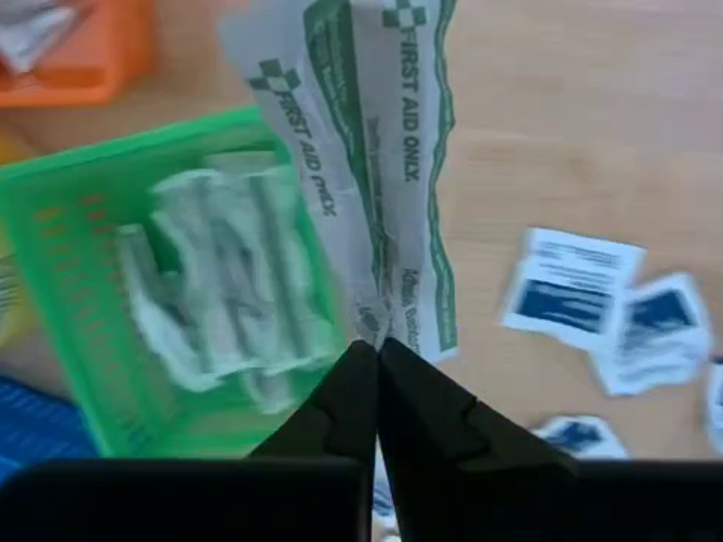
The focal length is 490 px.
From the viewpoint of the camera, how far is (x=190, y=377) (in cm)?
23.0

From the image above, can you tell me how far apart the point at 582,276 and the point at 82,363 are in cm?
21.6

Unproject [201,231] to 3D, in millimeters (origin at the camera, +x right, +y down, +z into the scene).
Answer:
(-66, -16, 197)

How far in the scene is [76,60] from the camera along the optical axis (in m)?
0.19

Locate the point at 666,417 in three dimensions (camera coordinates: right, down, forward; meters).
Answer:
(0.146, 0.071, 0.244)

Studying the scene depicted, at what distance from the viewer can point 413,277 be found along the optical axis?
114 mm

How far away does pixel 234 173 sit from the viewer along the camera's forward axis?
19.5cm

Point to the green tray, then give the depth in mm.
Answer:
(53, 226), 183 mm

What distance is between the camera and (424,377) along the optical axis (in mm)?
84

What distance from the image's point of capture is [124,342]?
0.712 ft

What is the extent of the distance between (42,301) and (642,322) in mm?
251

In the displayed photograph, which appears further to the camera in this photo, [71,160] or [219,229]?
[219,229]

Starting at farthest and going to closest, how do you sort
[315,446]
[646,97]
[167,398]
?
[167,398] → [646,97] → [315,446]

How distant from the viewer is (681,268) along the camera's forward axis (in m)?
0.22

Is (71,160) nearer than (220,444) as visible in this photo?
Yes

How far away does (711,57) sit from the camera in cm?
19.0

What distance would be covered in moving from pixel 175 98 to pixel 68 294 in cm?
9.4
